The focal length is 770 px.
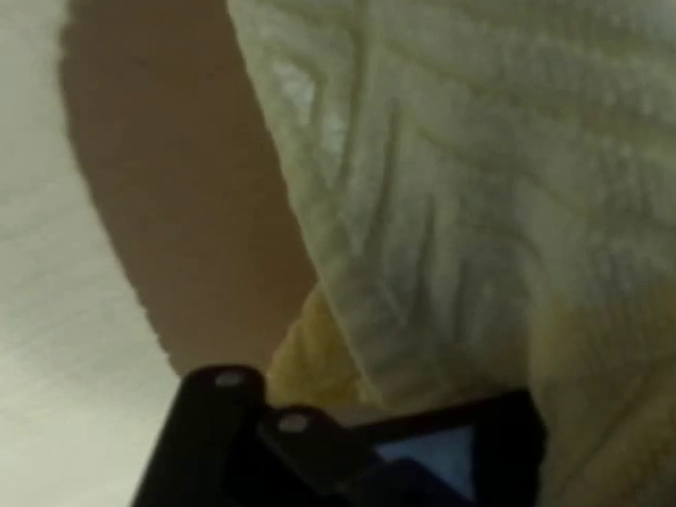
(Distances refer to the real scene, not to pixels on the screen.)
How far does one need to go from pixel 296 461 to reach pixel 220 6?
138 millimetres

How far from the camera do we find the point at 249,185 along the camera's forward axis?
0.242 meters

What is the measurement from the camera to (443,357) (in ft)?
0.444

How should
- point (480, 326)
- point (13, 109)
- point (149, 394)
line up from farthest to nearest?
point (149, 394)
point (13, 109)
point (480, 326)

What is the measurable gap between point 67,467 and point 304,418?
10.06 inches

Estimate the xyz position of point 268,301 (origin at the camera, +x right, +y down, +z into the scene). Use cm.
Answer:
(-2.4, 1.7, 27.6)

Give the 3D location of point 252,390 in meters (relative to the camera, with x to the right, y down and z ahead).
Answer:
(-0.014, 0.022, 0.125)

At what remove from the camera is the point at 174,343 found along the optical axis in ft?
0.943

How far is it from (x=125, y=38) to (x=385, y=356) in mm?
120

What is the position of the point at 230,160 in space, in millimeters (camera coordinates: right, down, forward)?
(-32, -28, 236)

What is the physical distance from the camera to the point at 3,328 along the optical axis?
10.92 inches

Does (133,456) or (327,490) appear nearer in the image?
(327,490)

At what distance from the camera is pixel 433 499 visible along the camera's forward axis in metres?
0.090

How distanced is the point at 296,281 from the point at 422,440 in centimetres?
15.6

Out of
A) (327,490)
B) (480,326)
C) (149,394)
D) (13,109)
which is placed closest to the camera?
(327,490)

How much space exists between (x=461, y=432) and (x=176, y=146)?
0.143 meters

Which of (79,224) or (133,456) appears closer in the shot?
(79,224)

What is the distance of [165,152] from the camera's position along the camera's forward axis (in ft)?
0.764

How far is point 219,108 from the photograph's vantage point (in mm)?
224

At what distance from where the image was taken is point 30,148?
22.9cm

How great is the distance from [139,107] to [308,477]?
5.91 inches

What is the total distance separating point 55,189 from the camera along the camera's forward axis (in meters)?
0.239

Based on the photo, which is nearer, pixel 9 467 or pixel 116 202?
pixel 116 202
